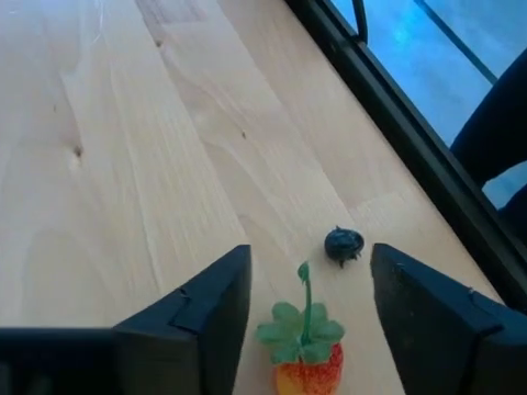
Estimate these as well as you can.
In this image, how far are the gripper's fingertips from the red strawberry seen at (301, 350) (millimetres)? 26 millimetres
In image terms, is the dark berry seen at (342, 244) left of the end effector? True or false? false
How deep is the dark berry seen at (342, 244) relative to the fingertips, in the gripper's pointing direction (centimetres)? 2.9 centimetres
